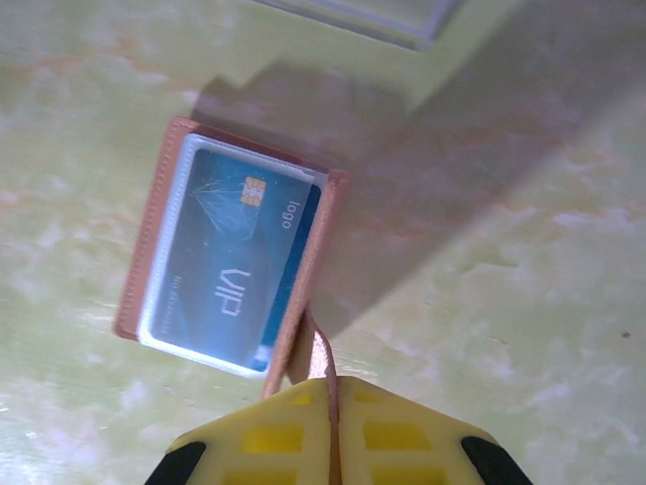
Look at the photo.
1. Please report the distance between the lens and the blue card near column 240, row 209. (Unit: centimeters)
Somewhere near 16.5 cm.
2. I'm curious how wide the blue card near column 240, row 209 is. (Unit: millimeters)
It measures about 59 mm.
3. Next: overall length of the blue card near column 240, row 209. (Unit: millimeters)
94 mm.
